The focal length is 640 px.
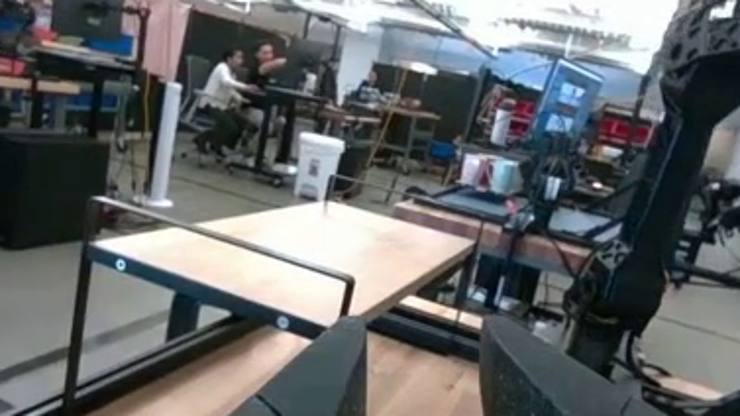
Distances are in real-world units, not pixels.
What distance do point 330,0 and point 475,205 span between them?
11.555 ft

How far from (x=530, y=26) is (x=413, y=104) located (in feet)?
3.484

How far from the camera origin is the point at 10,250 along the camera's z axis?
10.949 feet

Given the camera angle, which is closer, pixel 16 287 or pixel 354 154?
pixel 16 287

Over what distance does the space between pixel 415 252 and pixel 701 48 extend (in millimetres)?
343

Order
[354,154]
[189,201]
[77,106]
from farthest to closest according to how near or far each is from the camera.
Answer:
[354,154]
[189,201]
[77,106]

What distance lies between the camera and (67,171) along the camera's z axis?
3493mm

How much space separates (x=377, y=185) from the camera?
16.688ft

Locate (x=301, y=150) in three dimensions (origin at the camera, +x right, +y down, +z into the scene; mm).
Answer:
(-550, -460, 5127)

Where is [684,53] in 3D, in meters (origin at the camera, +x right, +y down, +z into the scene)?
(0.317, -0.155, 0.644)

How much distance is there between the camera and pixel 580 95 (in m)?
2.591

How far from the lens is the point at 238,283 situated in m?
0.424

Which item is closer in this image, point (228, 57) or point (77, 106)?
point (77, 106)

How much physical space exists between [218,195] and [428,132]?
1712mm

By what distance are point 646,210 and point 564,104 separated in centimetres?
201.2

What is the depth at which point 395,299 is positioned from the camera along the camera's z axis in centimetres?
48.8

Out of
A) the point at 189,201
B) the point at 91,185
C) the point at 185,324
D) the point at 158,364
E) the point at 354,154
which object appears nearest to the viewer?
the point at 158,364

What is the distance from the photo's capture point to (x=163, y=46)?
15.467 feet

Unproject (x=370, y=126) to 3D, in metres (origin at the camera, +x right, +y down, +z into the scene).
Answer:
(0.000, -0.644, 5.098)

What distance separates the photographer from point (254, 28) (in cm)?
524.9

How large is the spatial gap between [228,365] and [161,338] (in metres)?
2.199

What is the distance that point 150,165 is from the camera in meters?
4.728

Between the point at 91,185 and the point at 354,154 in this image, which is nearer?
the point at 91,185
